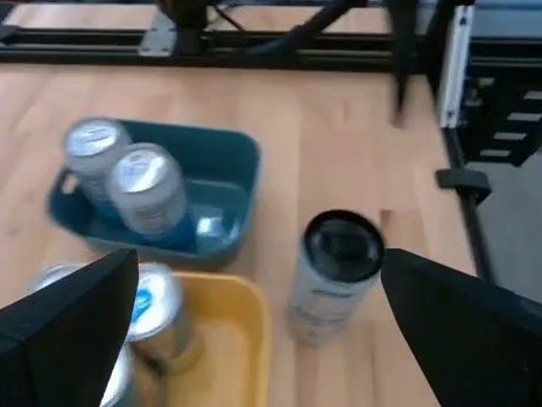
How far should the hand move laterally to line up with the orange tray at [225, 381]? Use a full sentence.
Answer:
Centering the tool tip on the orange tray at [225, 381] calls for a sideways translation of 1.7 centimetres left.
whats the distance gripper tips -> the blue-tabbed can at [145, 181]
Use a full sentence.
Answer:
The gap from the gripper tips to the blue-tabbed can at [145, 181] is around 23.4 centimetres.
Forward gap along the approach axis between gripper tips and the silver can at [96, 139]? Use a full sentence.
Answer:
Along the gripper's pointing direction, the silver can at [96, 139] lies ahead of the fingertips by 25.9 centimetres.
Looking at this frame, should the TCP go left to align with the silver can at [96, 139]? Yes or no?
Answer:
yes
How far would my fingertips travel in a straight line to get to the black-topped soda can at [342, 247]? Use a full sentence.
Answer:
The black-topped soda can at [342, 247] sits 15.0 centimetres from the gripper's fingertips.
The orange tray at [225, 381] — depth? Use a full sentence.
Answer:
Looking through the camera, the orange tray at [225, 381] is about 34.1 centimetres away.
